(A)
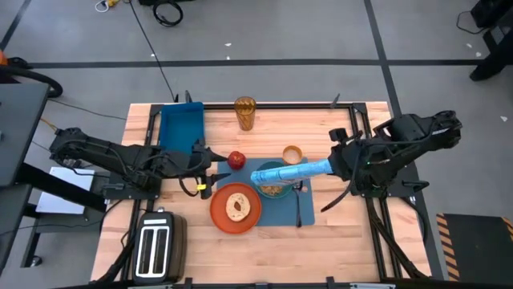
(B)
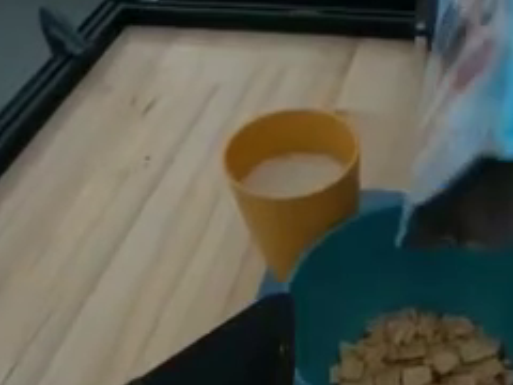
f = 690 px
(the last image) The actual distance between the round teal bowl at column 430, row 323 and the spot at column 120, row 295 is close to 0.211 m.
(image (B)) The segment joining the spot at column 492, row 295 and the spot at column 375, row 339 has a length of 0.073 m.
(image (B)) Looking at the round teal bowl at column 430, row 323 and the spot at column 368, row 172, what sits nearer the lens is the round teal bowl at column 430, row 323.
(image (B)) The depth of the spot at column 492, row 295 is 0.383 m.
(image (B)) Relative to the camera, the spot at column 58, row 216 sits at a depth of 0.556 m.
